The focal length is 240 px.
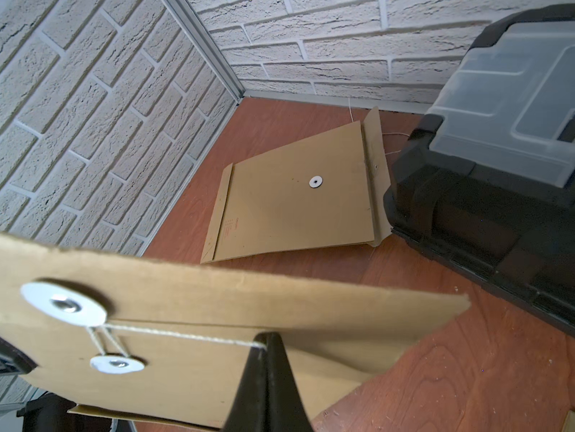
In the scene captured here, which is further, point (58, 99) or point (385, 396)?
point (58, 99)

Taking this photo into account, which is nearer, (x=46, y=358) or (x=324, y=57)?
(x=46, y=358)

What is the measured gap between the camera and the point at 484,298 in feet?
0.96

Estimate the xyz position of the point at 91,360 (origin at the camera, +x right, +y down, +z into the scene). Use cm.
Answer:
(-11.2, 7.7, 13.1)

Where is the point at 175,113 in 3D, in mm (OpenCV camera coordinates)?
(-304, -257, 631)

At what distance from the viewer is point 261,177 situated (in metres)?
0.52

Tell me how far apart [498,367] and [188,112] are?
755mm

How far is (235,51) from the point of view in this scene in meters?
0.61

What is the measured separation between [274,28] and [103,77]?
0.38 m

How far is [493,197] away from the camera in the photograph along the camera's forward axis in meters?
0.17

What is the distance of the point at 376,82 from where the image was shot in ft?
1.51

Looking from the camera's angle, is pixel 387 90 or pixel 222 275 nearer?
pixel 222 275

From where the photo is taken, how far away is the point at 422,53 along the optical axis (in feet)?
1.22

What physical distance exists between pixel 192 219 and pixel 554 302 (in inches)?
22.77

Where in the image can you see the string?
[180,335]

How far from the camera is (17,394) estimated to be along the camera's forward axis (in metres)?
0.58

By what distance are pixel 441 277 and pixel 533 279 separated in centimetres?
13.7

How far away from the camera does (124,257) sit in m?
0.07
